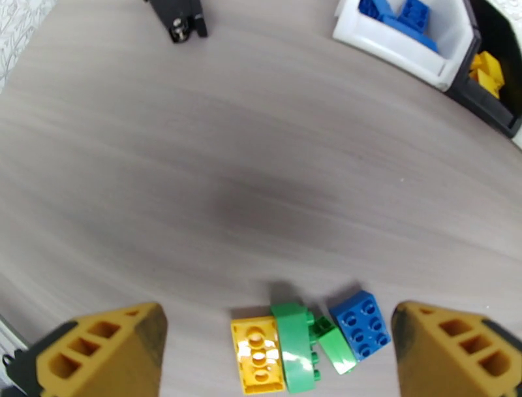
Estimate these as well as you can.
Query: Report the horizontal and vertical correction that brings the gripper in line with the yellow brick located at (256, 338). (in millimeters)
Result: 14 mm to the left and 86 mm down.
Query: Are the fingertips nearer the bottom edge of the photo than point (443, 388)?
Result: No.
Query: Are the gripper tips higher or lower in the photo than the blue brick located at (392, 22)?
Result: The gripper tips are lower in the photo.
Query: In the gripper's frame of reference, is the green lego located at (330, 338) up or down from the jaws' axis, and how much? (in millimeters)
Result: It's 73 mm down in the gripper's frame.
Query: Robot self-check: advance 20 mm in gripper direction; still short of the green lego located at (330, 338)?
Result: yes
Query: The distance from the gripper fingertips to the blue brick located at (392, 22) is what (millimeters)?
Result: About 256 mm straight-line.
